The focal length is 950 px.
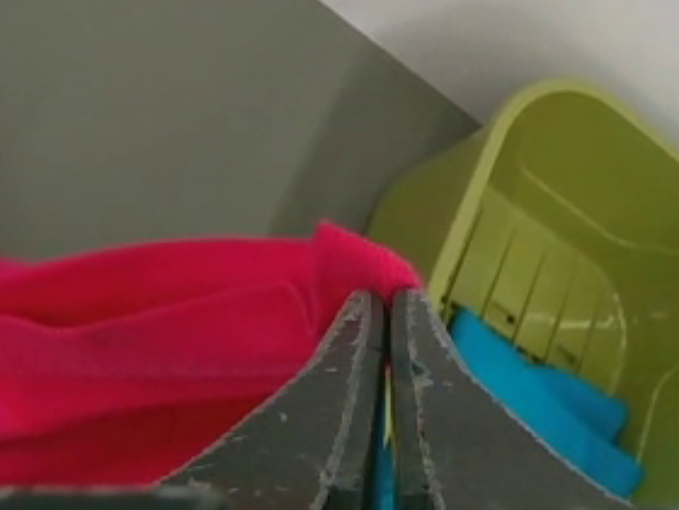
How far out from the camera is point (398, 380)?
10.6 centimetres

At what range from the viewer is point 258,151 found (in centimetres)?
63.6

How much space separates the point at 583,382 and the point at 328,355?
2.011ft

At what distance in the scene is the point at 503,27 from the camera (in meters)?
0.627

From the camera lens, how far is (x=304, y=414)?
0.095 meters

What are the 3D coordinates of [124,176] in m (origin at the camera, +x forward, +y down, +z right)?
(0.588, -0.049, -0.130)

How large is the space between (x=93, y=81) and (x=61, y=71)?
0.019 meters

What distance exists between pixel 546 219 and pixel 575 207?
0.025 m

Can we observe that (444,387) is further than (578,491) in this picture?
Yes

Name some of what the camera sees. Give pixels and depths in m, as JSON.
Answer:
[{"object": "bright blue t-shirt", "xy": [546, 397], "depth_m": 0.667}]

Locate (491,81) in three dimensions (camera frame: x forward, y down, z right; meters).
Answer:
(0.684, -0.127, 0.111)

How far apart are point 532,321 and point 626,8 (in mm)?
244

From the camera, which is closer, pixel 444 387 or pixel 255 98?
pixel 444 387

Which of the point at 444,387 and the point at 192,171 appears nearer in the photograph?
the point at 444,387

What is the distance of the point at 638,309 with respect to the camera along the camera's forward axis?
72.0cm

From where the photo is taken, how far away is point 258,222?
24.74 inches

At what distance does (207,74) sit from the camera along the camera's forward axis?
626 millimetres

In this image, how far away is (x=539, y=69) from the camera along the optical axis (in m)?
0.648
